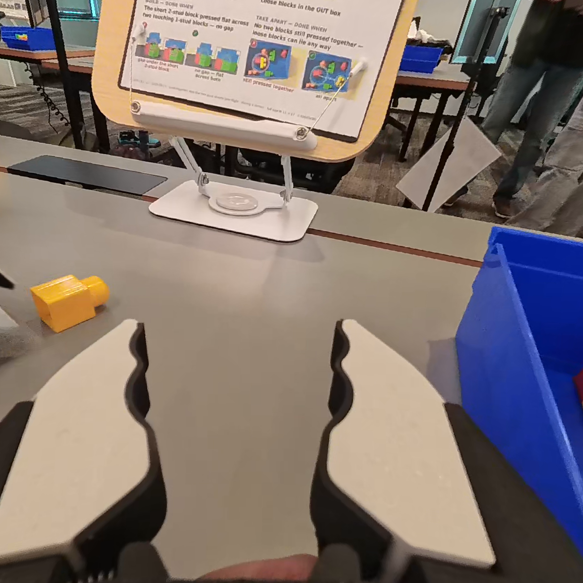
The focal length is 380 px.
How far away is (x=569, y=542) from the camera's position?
6.2cm

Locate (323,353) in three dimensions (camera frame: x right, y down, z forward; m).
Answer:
(0.026, 0.059, 0.336)

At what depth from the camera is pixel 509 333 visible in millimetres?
240

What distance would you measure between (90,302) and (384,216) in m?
0.469

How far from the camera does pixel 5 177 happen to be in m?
0.592

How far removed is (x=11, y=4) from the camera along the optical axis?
2.851 metres

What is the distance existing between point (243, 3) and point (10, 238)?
367mm

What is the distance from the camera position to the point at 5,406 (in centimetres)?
23.3

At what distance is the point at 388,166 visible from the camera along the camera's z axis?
3.886 metres

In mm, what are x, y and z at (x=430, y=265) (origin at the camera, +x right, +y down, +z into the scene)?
(168, -23, 513)

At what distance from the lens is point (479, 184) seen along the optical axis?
366.2 cm

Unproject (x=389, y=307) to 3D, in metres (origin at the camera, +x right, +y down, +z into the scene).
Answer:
(0.099, 0.023, 0.419)

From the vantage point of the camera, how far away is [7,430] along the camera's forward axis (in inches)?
2.74

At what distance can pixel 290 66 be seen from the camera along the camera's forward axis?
447 mm
